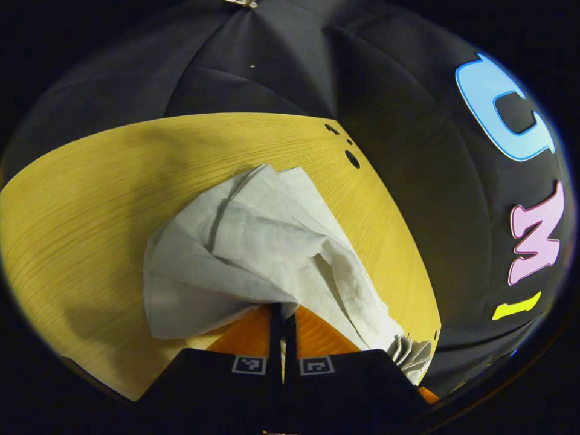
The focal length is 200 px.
how about the trousers at (254, 241), is it farther than 6 centimetres from the camera
(Y/N)
Y.
Guess how far the point at (364, 248) is from the lens. Tell me briefly.
28.0 centimetres from the camera.
Estimate depth: the point at (154, 299). Tell me briefly.
Approximately 8.7 centimetres.
